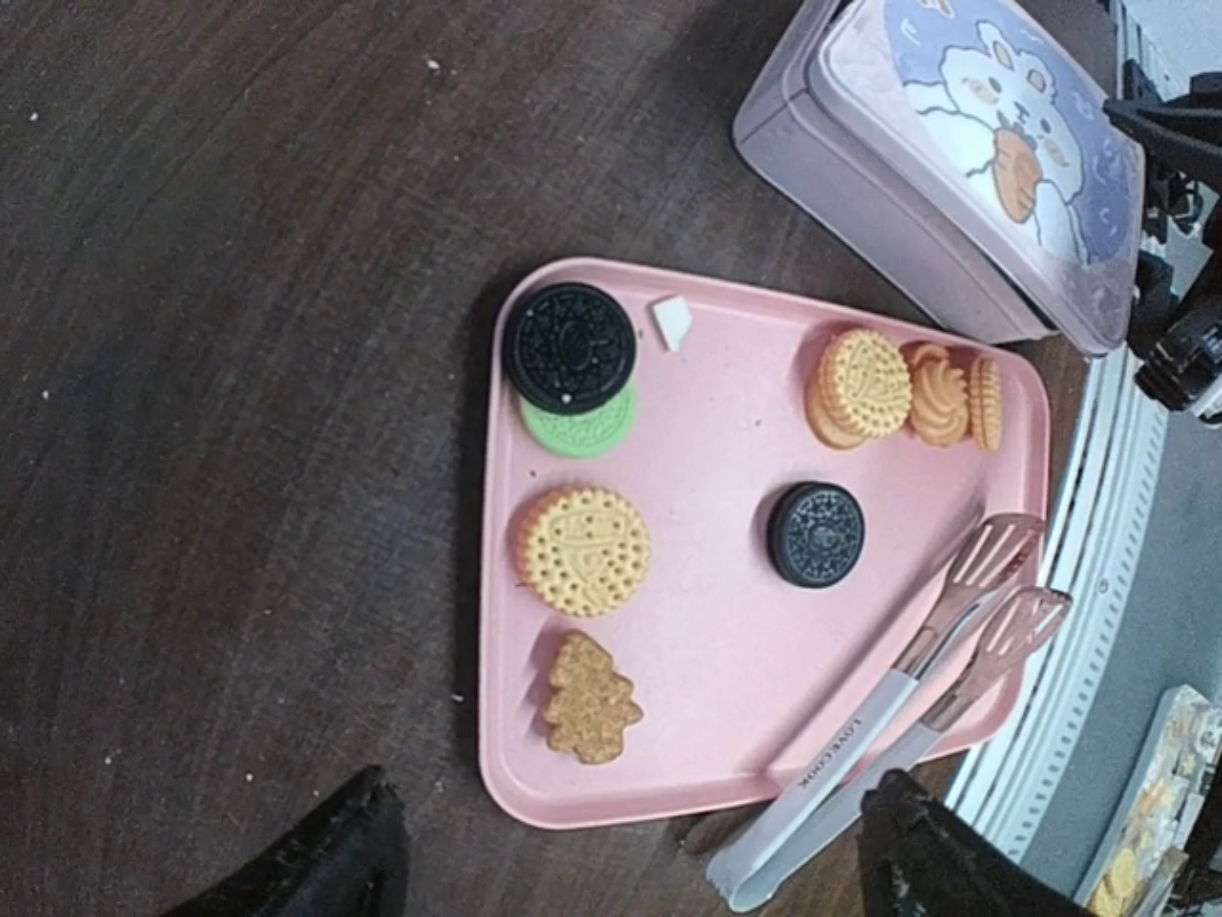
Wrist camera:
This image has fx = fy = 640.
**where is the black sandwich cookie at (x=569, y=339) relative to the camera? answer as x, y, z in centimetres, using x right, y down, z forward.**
(-2.0, -4.7, 21.6)

